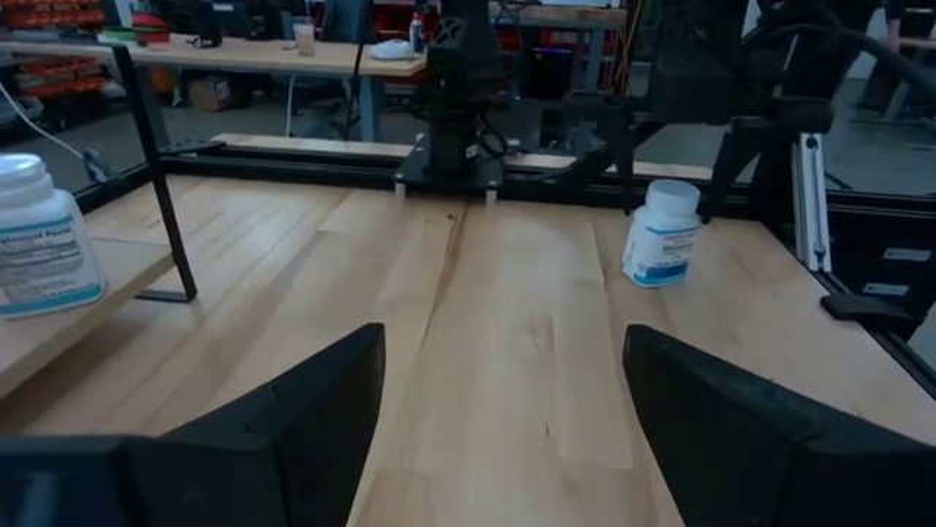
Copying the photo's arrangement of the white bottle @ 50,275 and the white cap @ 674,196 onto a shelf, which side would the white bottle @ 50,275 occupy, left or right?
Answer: Left.
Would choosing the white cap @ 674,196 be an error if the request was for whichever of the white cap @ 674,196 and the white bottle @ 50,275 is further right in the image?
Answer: No.
